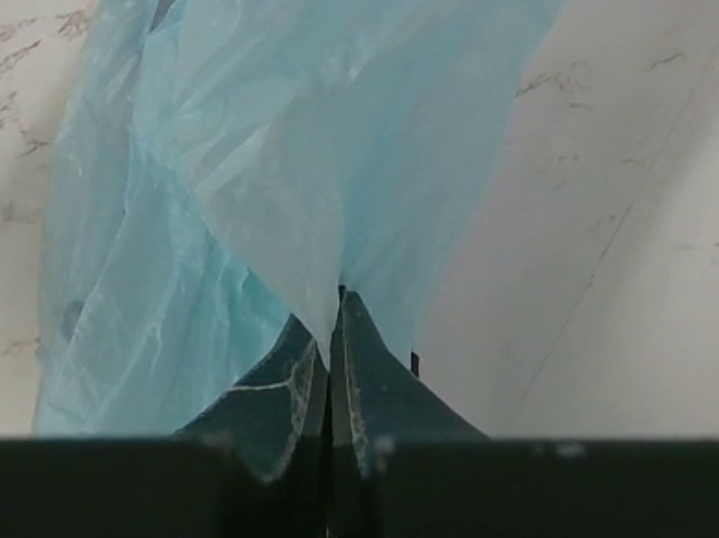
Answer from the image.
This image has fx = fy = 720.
[request] Compute the depth of the surface at (305, 358) in camera coordinates. A rough figure will do.
[reply] 4 inches
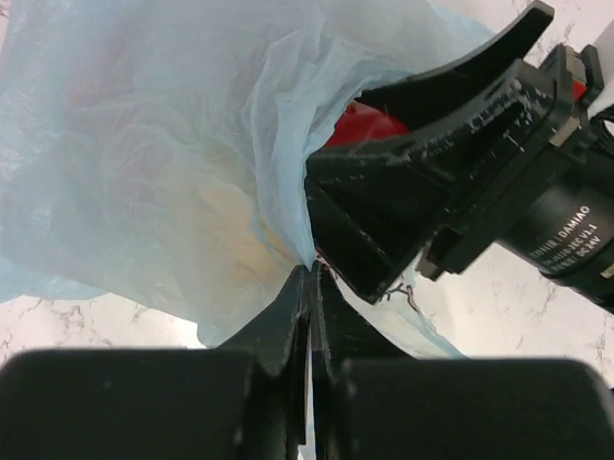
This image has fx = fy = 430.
[request] Compute the depth of the surface at (560, 352) in camera coordinates. A rough figure will do.
[reply] 16 inches
